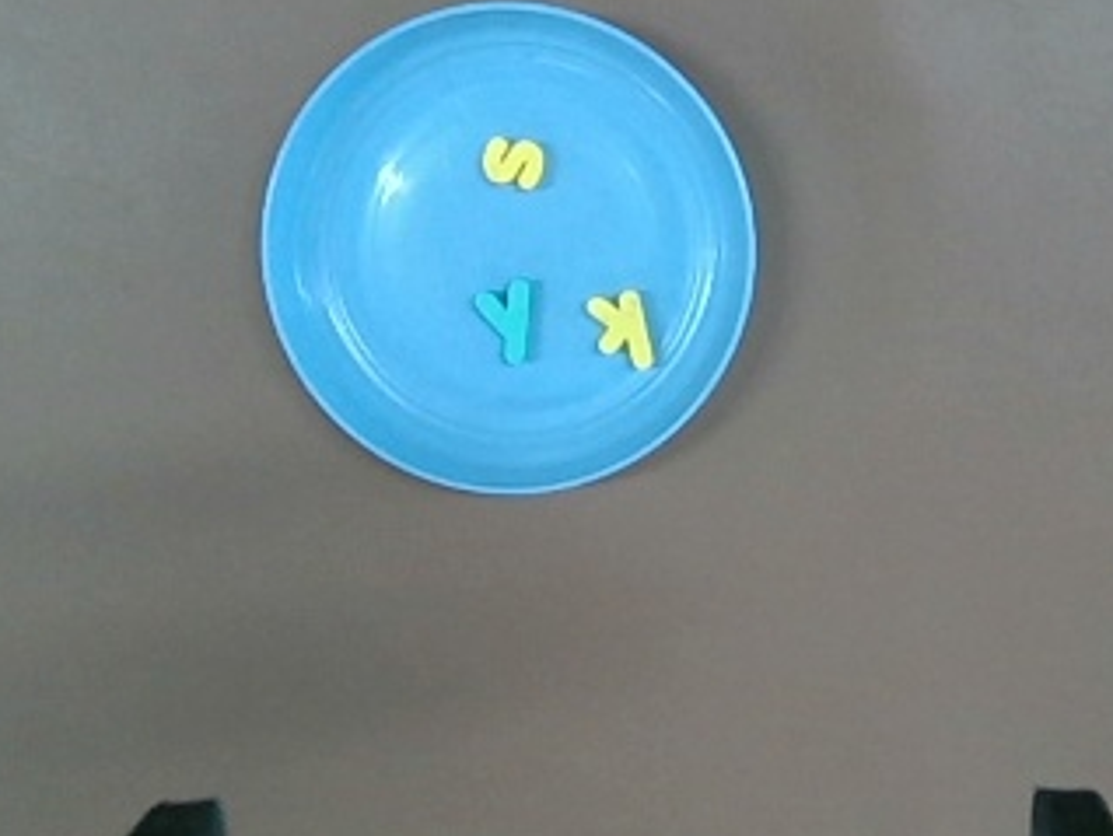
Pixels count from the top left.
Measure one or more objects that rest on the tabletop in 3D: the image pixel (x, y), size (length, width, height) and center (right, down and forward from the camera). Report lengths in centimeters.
blue plate: [509, 246], [19.4, 19.3, 1.9], [-1.8, -6.8, 56.1] cm

